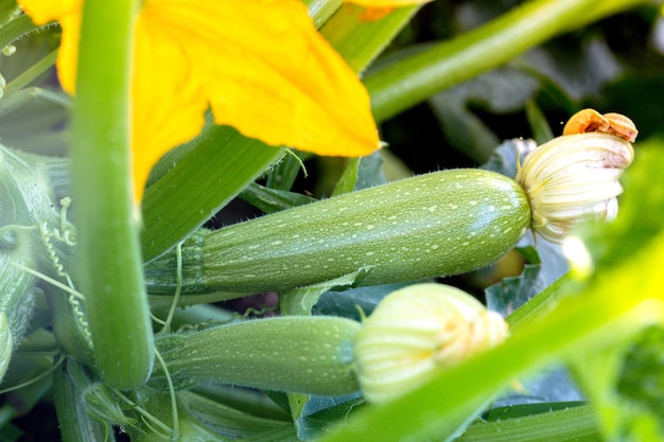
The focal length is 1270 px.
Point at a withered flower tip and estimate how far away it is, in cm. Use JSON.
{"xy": [577, 173], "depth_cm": 50.0}
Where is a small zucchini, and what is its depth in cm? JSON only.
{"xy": [362, 235], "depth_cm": 49.3}
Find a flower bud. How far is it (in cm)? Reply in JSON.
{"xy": [420, 338], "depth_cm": 38.3}
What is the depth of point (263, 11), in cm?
42.0
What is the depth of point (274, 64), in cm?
42.4
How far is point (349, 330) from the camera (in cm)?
41.8
